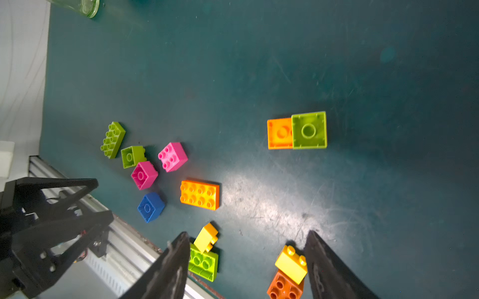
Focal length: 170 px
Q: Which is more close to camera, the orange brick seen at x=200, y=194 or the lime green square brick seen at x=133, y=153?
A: the orange brick
